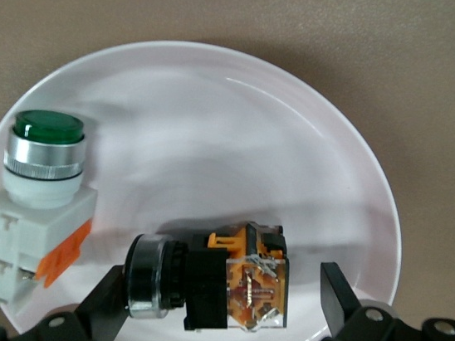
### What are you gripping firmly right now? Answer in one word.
Nothing

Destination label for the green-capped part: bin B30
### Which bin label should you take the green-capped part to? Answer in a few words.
Bin B30

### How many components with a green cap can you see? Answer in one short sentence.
There is one component with a green cap.

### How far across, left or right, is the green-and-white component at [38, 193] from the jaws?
Estimate: 69 millimeters to the left.

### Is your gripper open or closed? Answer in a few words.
It is open.

